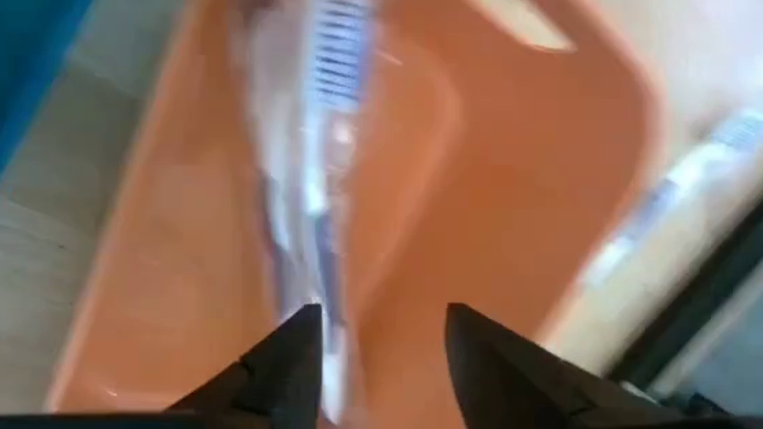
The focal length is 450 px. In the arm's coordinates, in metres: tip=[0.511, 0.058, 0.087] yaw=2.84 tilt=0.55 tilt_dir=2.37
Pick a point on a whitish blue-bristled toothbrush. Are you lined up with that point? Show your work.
Whitish blue-bristled toothbrush: at (316, 195)
Going straight down, the gripper lands at: (308, 236)
Error right in the picture ≈ 0.003 m
Error up in the picture ≈ 0.014 m
Picture right, in the arm's axes = (cos(yaw), sin(yaw)) = (cos(2.84), sin(2.84)) = (-0.955, 0.297)
Picture up, in the arm's axes = (-sin(yaw), cos(yaw)) = (-0.297, -0.955)
Move = error right * picture right + error up * picture up = 0.003 * (-0.955, 0.297) + 0.014 * (-0.297, -0.955) = (-0.007, -0.012) m
New position = tip + move = (0.511, 0.058) + (-0.007, -0.012) = (0.504, 0.046) m
Distance to move = sqrt((-0.007)^2 + (-0.012)^2) = 0.014 m
Lined up (within 0.02 m)? 0.014 < 0.02, so yes
